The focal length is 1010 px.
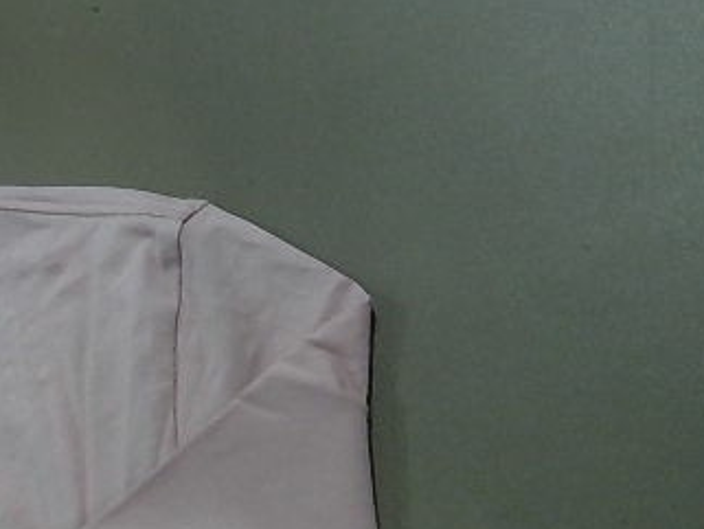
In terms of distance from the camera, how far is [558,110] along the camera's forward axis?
1.032ft

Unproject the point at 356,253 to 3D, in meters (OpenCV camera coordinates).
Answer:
(0.001, -0.003, 0.324)

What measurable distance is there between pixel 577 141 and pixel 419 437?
101 millimetres

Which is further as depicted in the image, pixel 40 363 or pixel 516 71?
pixel 40 363

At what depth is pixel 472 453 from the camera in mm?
291

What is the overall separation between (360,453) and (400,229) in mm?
71

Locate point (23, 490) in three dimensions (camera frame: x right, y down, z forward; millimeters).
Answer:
(-112, 77, 338)

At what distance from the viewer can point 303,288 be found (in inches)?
12.79

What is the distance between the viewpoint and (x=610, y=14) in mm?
318

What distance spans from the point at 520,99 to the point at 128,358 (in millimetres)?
153

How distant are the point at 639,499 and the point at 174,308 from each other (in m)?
0.160

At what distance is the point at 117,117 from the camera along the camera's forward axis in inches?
14.67

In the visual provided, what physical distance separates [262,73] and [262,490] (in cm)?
14.4

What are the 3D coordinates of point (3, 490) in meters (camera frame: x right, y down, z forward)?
(-0.120, 0.078, 0.341)

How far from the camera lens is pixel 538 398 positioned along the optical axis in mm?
290

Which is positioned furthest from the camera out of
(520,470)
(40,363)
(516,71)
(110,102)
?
(110,102)

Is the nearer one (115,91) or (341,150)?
(341,150)

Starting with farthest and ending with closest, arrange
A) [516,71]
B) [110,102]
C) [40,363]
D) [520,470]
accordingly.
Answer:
[110,102] → [40,363] → [516,71] → [520,470]

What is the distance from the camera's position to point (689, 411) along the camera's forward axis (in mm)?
275

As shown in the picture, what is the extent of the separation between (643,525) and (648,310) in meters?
0.059

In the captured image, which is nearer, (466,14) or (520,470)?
(520,470)

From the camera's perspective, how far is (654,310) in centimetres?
28.6

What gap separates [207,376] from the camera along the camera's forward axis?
0.327m
